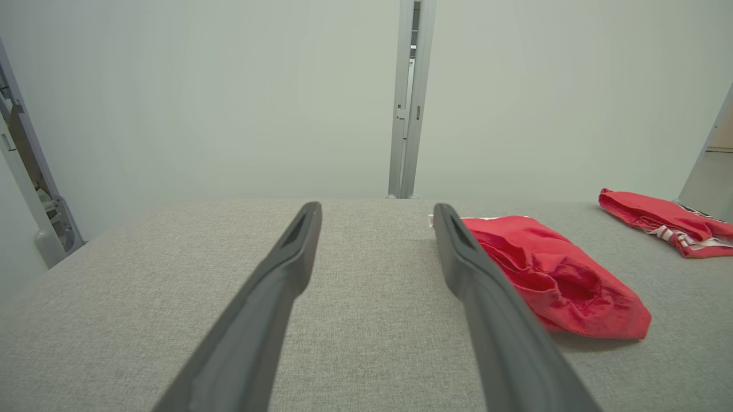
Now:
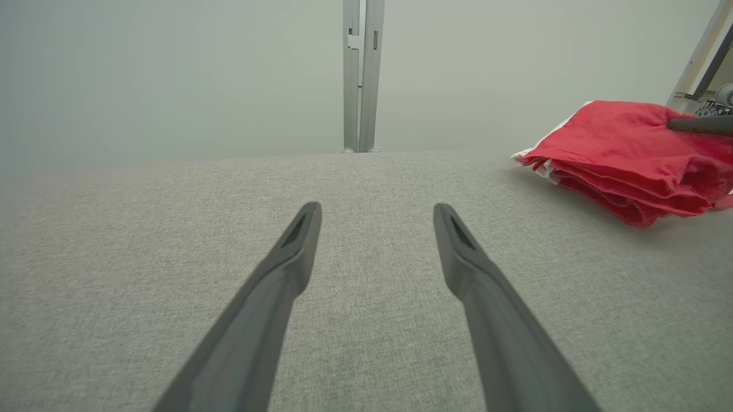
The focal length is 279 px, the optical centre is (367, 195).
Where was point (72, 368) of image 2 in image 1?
hidden
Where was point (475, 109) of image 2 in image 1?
[503, 166]
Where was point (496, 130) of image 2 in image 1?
[523, 184]
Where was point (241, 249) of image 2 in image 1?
[328, 254]
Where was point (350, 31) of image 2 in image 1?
[399, 106]
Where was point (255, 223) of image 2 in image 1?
[334, 240]
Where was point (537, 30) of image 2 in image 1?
[556, 103]
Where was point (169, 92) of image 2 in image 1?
[261, 146]
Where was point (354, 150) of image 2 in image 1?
[396, 196]
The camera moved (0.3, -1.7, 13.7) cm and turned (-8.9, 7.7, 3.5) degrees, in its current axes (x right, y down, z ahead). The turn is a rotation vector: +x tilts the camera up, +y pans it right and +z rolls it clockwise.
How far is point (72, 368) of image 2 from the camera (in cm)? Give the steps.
In image 1: hidden, so can't triangulate
Depth ≈ 13.9 cm
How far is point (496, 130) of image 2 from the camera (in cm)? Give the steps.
In image 1: (523, 184)
Lens distortion: small
Without the rotation = (523, 184) rotated by (8.9, -7.7, -3.5) degrees = (477, 134)
Shift in x = 477 − 496 = -19 px
Pixels from centre = 477 − 367 = 110 px
Depth = (focal length × move right − pixels from centre × move ahead) ÷ shift = (279 × 0.3 − 110 × 13.7) ÷ (-19) = (83.7 − 1507) ÷ (-19) = -1423.3 ÷ (-19) = 74.9 cm
